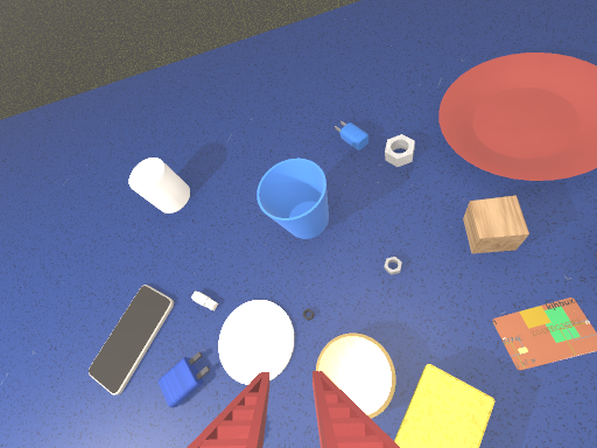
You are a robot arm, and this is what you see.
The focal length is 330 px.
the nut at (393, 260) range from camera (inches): 16
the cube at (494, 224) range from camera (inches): 14
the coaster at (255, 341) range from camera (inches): 17
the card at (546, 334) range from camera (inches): 13
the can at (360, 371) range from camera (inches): 14
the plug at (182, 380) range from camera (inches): 16
